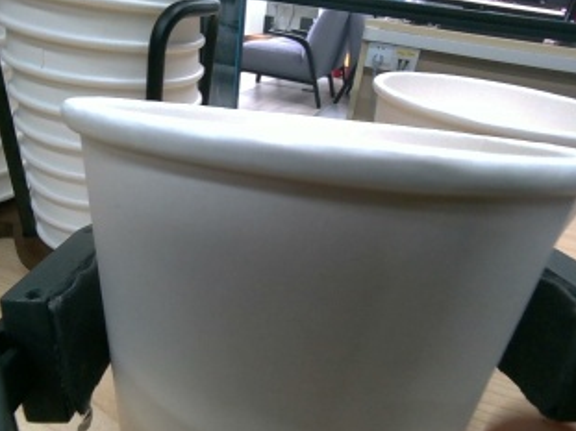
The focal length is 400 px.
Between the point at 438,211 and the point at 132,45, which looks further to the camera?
the point at 132,45

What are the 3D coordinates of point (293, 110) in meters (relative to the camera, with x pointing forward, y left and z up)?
(3.125, -0.037, 0.817)

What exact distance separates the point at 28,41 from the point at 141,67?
0.042 m

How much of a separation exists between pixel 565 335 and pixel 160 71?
0.475ft

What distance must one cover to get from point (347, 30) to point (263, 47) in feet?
2.282

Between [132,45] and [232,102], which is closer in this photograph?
[132,45]

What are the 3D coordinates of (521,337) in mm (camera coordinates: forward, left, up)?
(78, -44, -23)

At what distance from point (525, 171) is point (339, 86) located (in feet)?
13.328

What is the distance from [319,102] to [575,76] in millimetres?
2187

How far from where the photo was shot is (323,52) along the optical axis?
3276 mm

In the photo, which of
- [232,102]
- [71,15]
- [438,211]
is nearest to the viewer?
[438,211]

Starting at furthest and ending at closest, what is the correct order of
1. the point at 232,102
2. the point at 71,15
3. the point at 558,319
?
the point at 232,102, the point at 71,15, the point at 558,319

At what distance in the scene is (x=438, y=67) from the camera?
1407 millimetres

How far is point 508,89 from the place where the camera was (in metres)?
0.185

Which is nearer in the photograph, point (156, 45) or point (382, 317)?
point (382, 317)

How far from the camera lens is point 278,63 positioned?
3282mm

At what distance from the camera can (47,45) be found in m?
0.139

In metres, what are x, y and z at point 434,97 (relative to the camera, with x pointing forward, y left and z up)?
(0.188, -0.066, 0.054)

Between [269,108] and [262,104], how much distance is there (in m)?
0.120

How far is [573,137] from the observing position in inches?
4.35

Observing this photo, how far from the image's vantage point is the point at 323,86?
3726 mm

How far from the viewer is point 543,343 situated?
7.4 centimetres

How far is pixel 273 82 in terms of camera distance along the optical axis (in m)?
3.965
